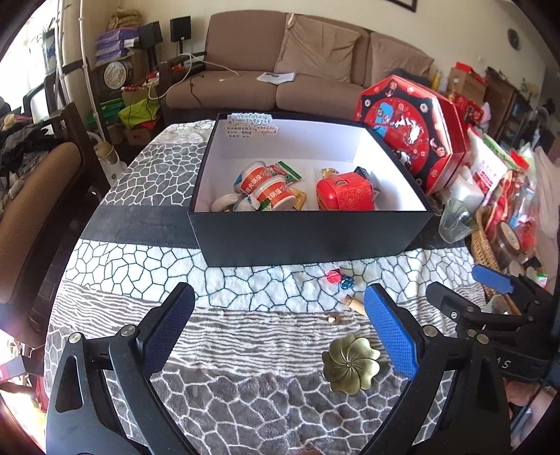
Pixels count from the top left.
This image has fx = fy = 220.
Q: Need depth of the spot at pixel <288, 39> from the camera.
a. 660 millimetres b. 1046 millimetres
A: b. 1046 millimetres
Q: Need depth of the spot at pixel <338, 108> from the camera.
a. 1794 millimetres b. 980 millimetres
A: b. 980 millimetres
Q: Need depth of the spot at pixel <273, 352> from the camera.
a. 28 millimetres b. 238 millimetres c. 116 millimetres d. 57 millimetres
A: b. 238 millimetres
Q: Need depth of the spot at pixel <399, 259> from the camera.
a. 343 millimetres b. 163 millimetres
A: a. 343 millimetres
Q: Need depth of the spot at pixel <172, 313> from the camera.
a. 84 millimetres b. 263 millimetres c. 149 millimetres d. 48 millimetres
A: a. 84 millimetres
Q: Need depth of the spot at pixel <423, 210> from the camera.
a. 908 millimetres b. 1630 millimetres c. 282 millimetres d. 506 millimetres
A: c. 282 millimetres
